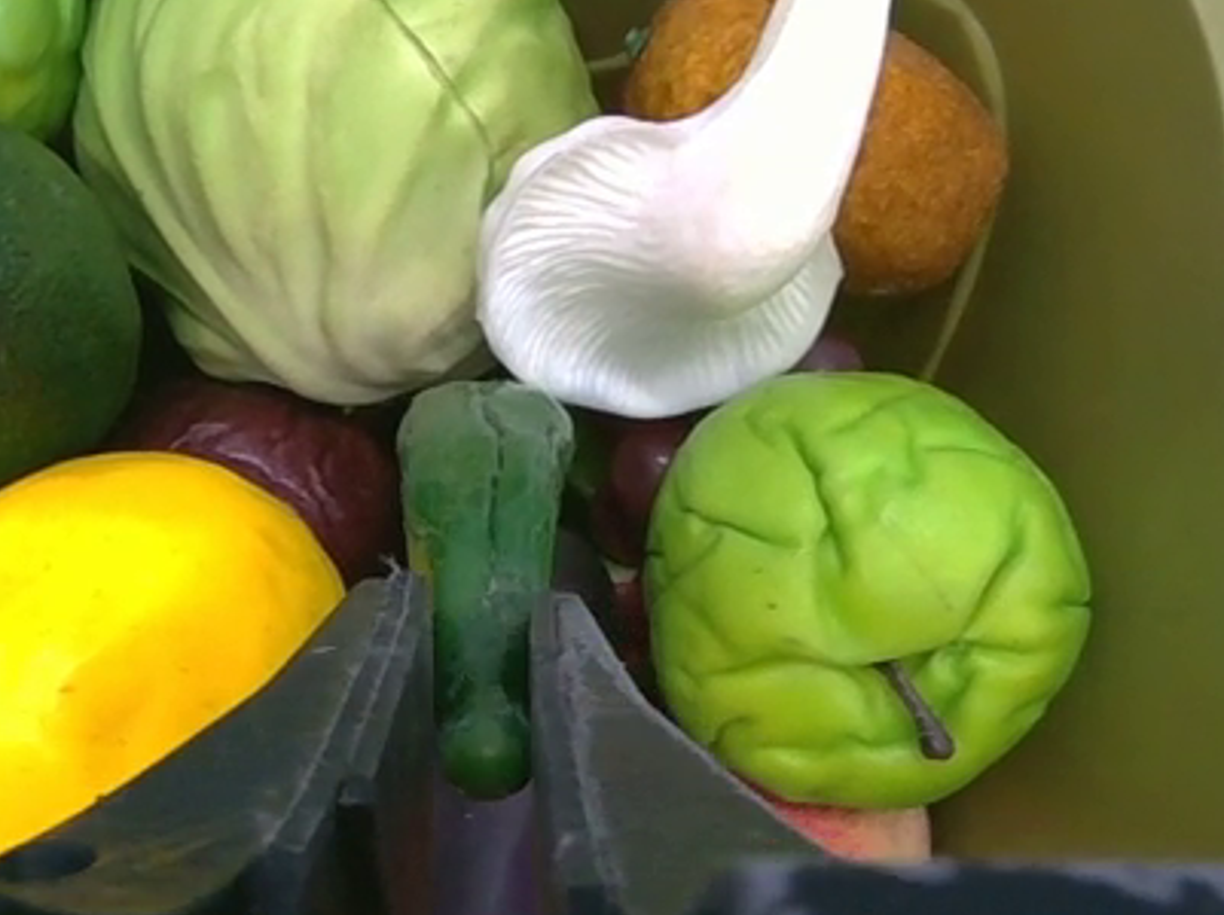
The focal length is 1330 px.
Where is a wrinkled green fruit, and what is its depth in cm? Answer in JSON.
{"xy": [862, 526], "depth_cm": 18.6}
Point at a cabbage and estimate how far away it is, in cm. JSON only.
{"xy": [331, 44], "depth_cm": 19.5}
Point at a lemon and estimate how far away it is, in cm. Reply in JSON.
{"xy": [123, 587], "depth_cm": 15.9}
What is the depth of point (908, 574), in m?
0.18
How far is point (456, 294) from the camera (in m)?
0.21
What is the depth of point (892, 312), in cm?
25.8
